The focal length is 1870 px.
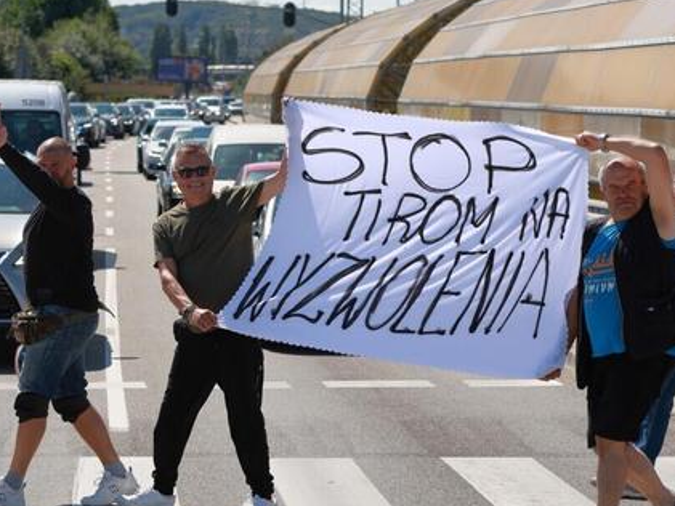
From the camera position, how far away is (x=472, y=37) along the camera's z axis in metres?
33.9

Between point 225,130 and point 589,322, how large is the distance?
19045mm

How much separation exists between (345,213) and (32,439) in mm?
1930

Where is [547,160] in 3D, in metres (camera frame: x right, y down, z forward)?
(1.02, -0.45, 9.12)

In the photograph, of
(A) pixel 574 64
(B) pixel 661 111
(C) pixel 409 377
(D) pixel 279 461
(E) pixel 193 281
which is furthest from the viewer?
(A) pixel 574 64

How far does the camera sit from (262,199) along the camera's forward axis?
8974mm

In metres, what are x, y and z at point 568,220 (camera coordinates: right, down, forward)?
(1.11, -0.16, 9.00)

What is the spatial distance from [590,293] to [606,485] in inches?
34.4

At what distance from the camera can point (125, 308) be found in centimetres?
1935

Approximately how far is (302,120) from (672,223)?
1.93m

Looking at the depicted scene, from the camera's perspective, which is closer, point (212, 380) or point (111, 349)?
point (212, 380)

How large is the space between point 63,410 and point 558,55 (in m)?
17.3

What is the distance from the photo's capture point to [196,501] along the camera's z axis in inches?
377

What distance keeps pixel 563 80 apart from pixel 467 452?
47.2 ft

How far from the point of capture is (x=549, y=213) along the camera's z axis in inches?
356

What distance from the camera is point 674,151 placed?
1977 cm

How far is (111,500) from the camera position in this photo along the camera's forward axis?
9.35m

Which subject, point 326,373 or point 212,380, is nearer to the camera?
point 212,380

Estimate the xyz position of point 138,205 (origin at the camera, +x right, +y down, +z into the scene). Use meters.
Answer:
(-3.94, -0.94, 37.12)

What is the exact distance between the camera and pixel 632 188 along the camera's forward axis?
8302mm

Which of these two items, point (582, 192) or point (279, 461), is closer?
point (582, 192)

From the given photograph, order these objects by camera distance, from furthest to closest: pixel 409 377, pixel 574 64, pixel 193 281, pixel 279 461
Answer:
pixel 574 64
pixel 409 377
pixel 279 461
pixel 193 281

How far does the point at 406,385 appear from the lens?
14425 mm
